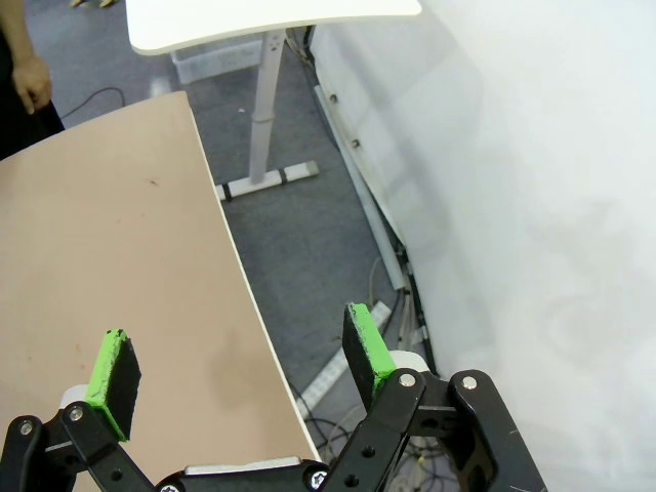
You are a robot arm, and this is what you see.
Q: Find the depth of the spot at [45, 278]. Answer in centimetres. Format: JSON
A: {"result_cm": 39.7}
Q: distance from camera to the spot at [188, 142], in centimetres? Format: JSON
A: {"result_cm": 48.0}
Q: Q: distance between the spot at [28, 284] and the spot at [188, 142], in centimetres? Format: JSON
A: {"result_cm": 30.4}
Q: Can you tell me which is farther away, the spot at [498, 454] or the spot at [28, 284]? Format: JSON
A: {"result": "spot at [28, 284]"}
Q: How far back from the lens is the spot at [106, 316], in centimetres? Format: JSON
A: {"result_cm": 39.5}
